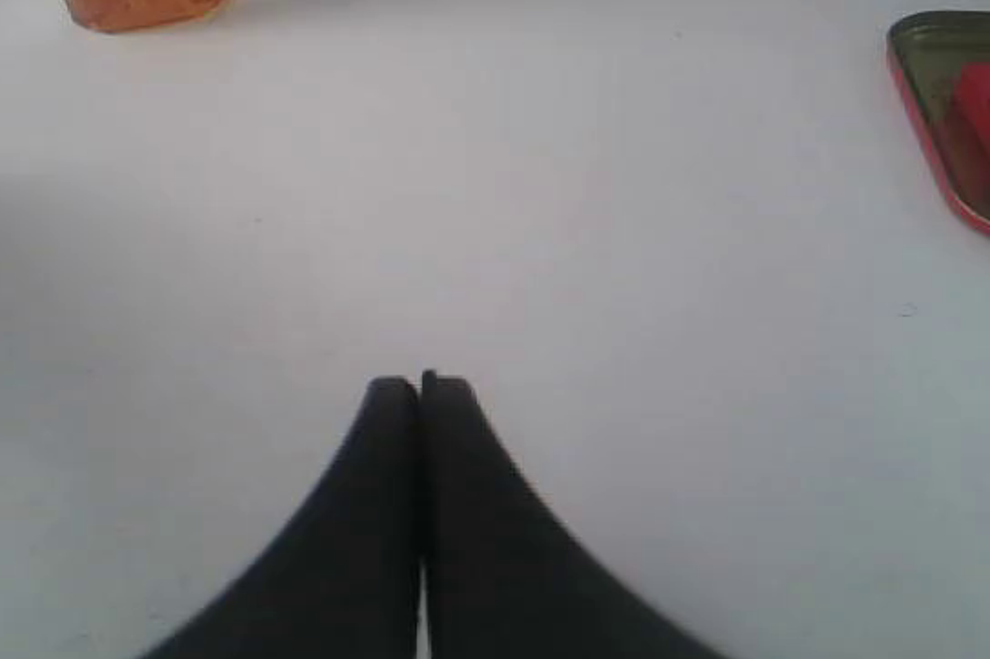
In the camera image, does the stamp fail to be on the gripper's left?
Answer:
yes
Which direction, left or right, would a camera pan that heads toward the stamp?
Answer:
right
